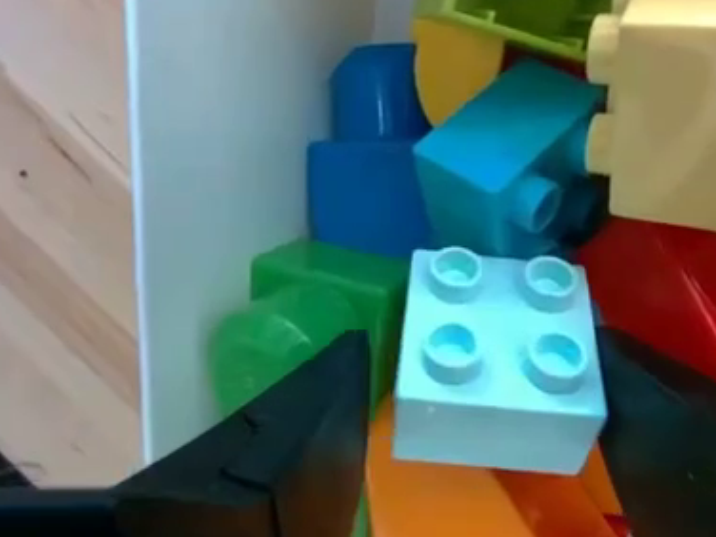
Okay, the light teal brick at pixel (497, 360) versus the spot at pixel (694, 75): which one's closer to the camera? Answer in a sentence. Comparing how far the light teal brick at pixel (497, 360) and the spot at pixel (694, 75) are from the camera, the nearer is the spot at pixel (694, 75).
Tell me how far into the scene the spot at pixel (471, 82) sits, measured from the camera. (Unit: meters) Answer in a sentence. The distance between the lens and the spot at pixel (471, 82) is 0.117m.
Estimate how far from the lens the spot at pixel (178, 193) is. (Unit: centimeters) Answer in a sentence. The estimated depth of the spot at pixel (178, 193) from the camera is 10.9cm.
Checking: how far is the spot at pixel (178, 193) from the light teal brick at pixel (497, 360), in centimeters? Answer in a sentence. Between the spot at pixel (178, 193) and the light teal brick at pixel (497, 360), the distance is 6.0cm.
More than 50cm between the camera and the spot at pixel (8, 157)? no
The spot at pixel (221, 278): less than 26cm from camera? yes
